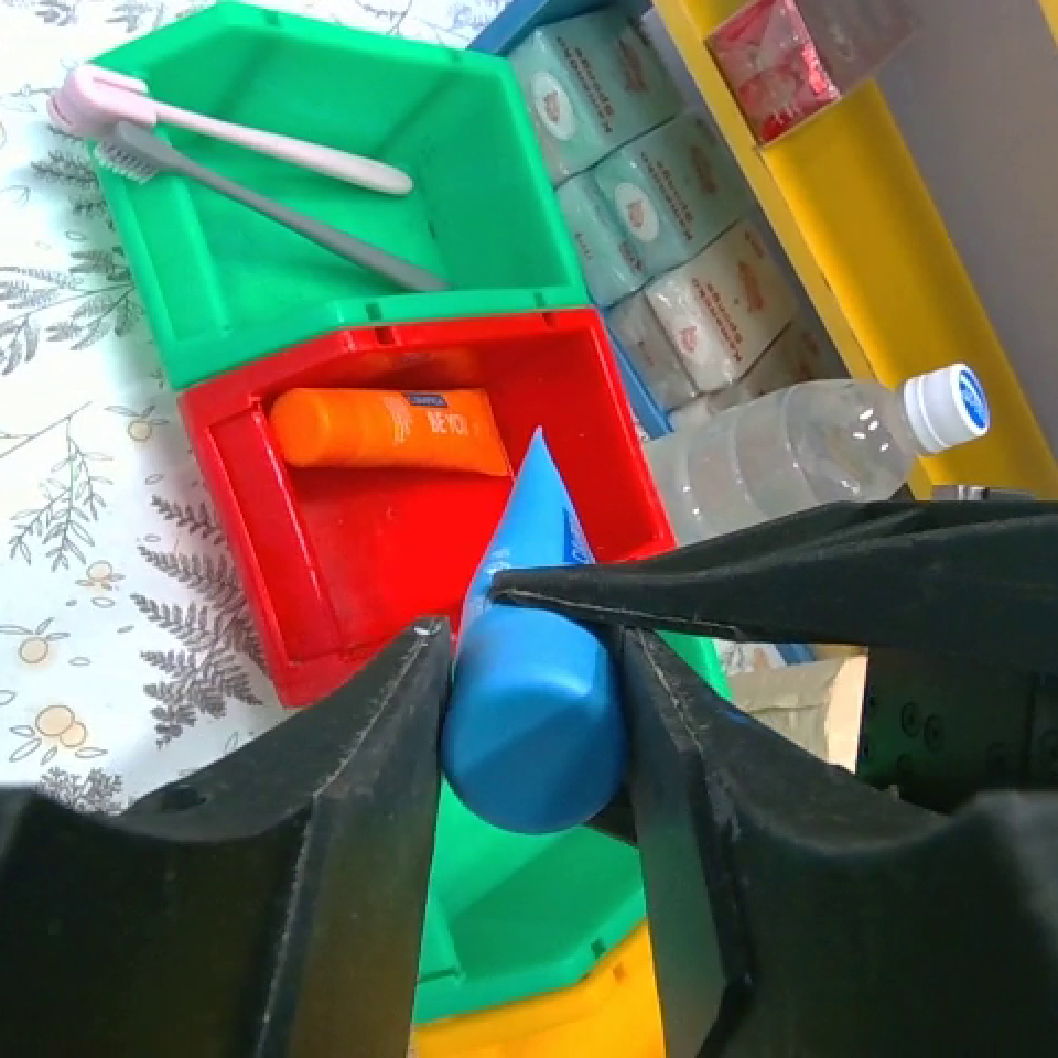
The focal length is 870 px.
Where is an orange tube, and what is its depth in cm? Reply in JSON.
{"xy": [327, 428], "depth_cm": 30.4}
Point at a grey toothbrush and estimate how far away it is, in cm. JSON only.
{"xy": [131, 148], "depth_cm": 28.8}
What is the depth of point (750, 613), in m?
0.13
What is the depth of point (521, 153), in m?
0.39
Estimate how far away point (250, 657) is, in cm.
33.0
